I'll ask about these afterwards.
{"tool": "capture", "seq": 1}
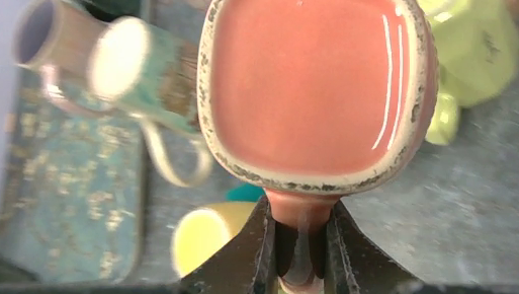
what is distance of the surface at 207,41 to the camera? approx. 9.7 cm
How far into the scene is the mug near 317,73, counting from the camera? approx. 9.2 cm
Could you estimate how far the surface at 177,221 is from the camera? approx. 48.8 cm
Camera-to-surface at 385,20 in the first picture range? approx. 8.9 cm
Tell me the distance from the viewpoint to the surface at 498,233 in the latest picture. approx. 29.3 cm
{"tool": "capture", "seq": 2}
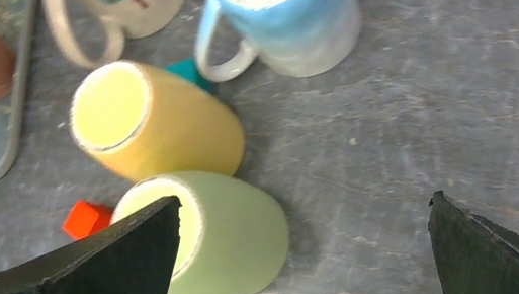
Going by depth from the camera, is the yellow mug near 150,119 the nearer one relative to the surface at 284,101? yes
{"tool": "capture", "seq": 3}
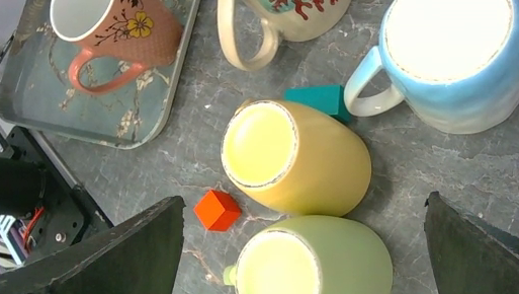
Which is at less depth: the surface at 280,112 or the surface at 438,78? the surface at 438,78
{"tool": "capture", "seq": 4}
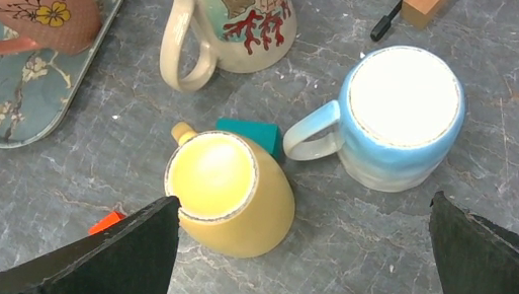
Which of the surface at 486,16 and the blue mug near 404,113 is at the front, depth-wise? the blue mug near 404,113
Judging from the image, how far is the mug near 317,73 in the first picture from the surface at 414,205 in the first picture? approx. 27.3 cm
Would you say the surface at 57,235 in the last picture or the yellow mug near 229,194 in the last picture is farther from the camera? the surface at 57,235 in the last picture
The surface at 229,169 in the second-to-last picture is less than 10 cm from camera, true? no
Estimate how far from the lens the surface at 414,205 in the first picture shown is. approx. 33.4 cm
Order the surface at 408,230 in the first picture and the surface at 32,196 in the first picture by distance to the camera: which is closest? the surface at 408,230 in the first picture
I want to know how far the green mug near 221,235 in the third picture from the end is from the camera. approx. 23.3 cm
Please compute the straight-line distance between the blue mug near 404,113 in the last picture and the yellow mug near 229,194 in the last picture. approx. 11.9 cm
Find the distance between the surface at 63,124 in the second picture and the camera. approx. 41.6 cm
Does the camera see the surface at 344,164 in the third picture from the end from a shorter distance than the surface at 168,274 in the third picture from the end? no
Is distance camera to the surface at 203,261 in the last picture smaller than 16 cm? no
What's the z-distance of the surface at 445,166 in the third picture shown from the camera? approx. 30.5 cm
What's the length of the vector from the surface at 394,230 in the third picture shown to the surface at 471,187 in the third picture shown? approx. 6.3 cm
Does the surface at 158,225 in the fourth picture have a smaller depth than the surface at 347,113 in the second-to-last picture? yes
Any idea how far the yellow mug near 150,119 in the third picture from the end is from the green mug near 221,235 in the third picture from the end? approx. 7.8 cm
